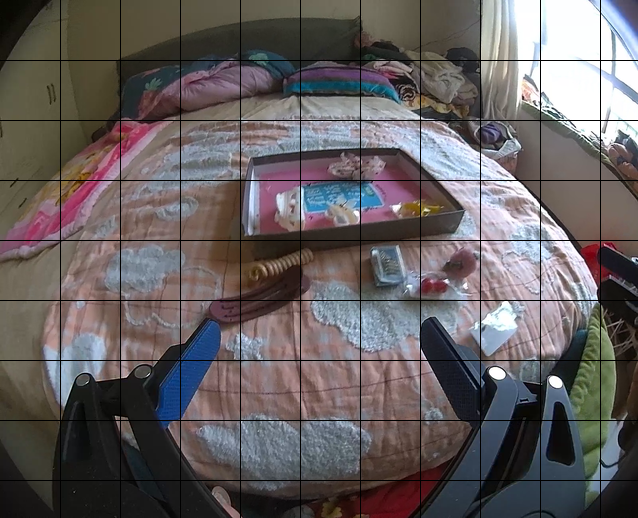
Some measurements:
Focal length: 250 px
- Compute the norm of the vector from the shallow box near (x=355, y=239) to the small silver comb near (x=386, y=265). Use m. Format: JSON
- {"estimate_m": 0.052}
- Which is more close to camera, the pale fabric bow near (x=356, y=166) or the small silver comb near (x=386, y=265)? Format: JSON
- {"estimate": "small silver comb"}
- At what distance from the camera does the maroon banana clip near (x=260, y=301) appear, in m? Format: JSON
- {"estimate_m": 0.245}
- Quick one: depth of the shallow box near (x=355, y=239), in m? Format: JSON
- {"estimate_m": 0.294}
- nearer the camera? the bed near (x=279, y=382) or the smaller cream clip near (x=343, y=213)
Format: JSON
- {"estimate": "bed"}
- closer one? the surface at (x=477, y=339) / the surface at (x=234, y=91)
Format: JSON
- {"estimate": "surface at (x=477, y=339)"}
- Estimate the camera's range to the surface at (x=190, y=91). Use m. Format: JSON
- {"estimate_m": 0.931}
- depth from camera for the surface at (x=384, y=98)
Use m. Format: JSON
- {"estimate_m": 1.073}
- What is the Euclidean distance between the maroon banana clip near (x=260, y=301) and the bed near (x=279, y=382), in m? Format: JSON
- {"estimate_m": 0.086}
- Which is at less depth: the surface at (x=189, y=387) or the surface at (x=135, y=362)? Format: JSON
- {"estimate": "surface at (x=189, y=387)"}
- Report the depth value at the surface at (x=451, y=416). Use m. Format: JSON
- {"estimate_m": 0.174}
